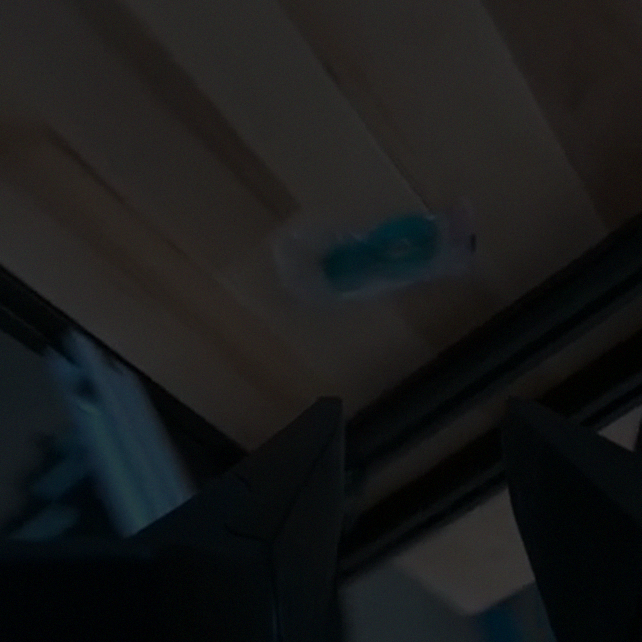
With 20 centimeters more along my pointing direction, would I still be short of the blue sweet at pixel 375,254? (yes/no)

No.

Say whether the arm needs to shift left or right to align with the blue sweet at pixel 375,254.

left

